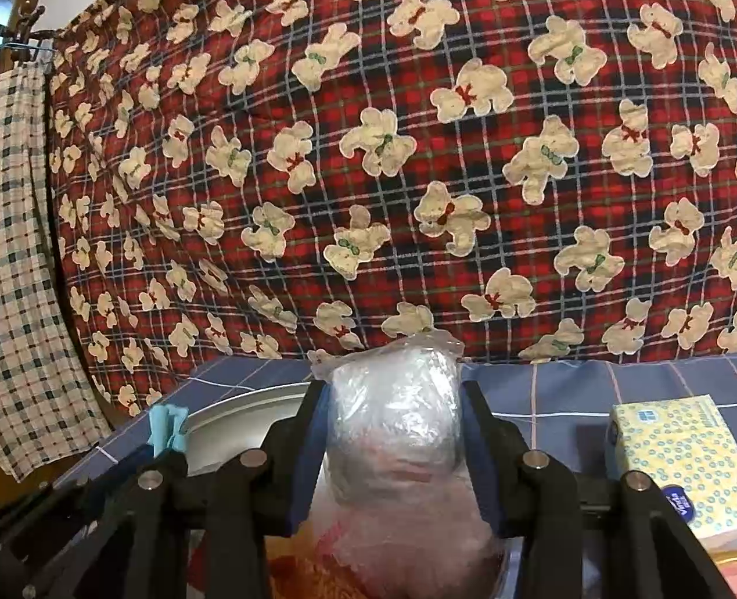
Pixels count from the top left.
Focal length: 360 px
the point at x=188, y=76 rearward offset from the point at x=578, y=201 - 78 mm
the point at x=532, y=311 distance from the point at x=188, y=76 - 518 mm
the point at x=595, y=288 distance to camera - 314 mm
